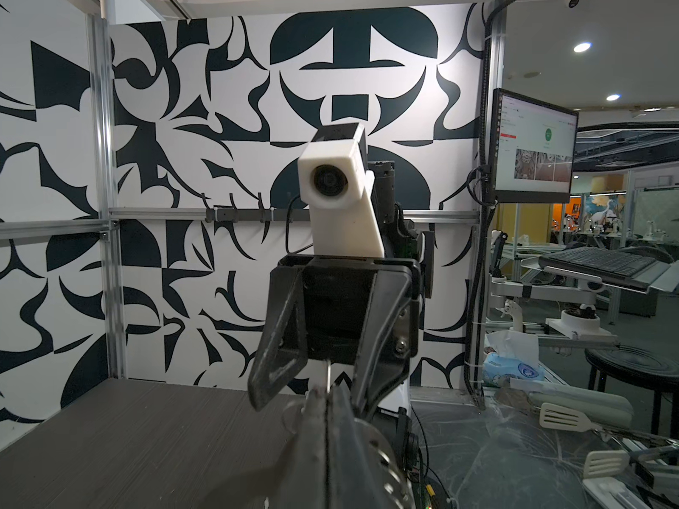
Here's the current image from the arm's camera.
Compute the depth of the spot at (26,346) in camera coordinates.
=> Around 0.614m.
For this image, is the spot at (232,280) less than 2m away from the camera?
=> yes
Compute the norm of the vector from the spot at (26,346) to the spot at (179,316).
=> Best guess: 0.316m.
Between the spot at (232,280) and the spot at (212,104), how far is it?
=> Roughly 0.457m in a straight line.
